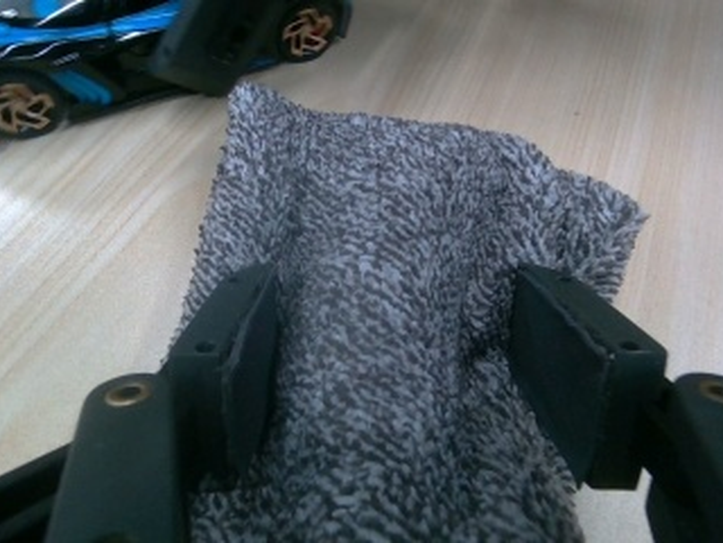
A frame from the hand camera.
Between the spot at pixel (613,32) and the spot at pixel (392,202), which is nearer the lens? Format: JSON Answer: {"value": "spot at pixel (392,202)"}
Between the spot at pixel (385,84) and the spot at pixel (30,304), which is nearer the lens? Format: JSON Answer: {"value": "spot at pixel (30,304)"}
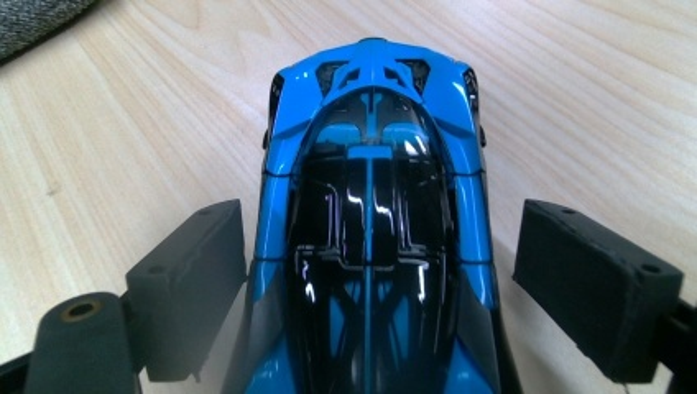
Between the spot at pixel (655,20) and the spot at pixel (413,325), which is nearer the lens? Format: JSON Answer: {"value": "spot at pixel (413,325)"}
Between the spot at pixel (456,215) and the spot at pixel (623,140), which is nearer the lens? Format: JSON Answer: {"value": "spot at pixel (456,215)"}
